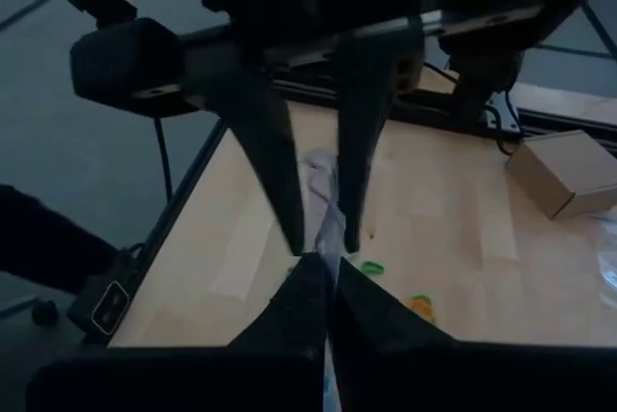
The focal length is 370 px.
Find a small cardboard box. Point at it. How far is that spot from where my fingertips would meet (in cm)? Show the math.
Where the fingertips would meet: at (321, 271), depth ≈ 10.9 cm
Small cardboard box: at (574, 181), depth ≈ 46.3 cm
Ahead = object depth − fingertip depth = 46.3 − 10.9 = 35.4 cm
Right of the fingertips ≈ 35.4 cm
Down from the fingertips ≈ -5.1 cm
Distance = √(ahead² + right² + down²) = √(35.4² + 35.4² + (-5.1)²) = 50.3 cm
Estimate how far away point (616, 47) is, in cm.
232.3
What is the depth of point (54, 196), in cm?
137.2
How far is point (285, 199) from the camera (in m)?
0.15
